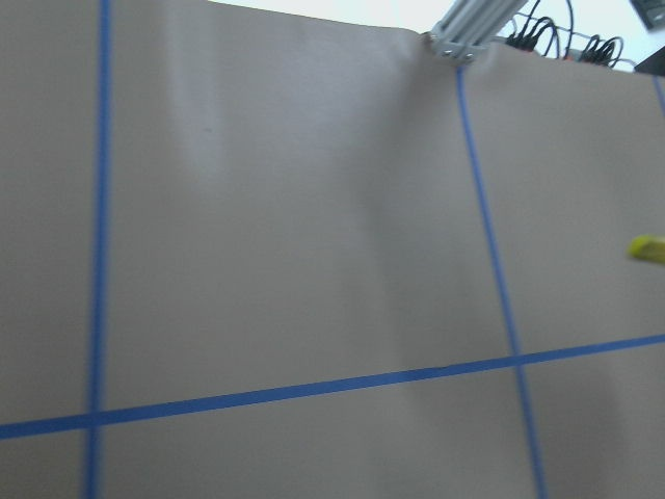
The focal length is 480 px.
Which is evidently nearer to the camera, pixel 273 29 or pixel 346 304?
pixel 346 304

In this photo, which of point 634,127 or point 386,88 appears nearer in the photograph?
point 386,88

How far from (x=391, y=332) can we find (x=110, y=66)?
36.0 cm

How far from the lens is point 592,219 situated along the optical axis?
0.62m

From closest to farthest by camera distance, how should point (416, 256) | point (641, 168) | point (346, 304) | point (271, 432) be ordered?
point (271, 432), point (346, 304), point (416, 256), point (641, 168)

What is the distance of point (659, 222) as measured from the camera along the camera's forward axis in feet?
2.19

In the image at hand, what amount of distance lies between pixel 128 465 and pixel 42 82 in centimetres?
32.4

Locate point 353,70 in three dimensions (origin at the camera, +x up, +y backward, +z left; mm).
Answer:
(204, -543, -24)

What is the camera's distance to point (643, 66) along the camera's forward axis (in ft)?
3.06

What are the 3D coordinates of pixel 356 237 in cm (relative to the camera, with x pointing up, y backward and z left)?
(1.4, -48.3, -2.5)

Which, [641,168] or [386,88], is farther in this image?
[641,168]

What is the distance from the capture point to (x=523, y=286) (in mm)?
544

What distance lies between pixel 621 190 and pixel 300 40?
473mm

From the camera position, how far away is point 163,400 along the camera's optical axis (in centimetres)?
37.7

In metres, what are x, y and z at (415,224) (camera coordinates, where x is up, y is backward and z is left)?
(0.029, -0.514, -0.088)

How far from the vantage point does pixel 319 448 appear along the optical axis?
0.41 m

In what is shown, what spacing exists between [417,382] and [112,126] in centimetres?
36.4

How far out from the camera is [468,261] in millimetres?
525

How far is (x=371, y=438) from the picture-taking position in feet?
1.41

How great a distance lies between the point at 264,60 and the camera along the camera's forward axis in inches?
19.78

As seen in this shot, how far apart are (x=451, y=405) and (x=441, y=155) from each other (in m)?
0.28

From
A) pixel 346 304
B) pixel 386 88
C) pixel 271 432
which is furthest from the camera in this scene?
pixel 386 88

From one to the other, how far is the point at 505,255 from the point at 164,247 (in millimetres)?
366
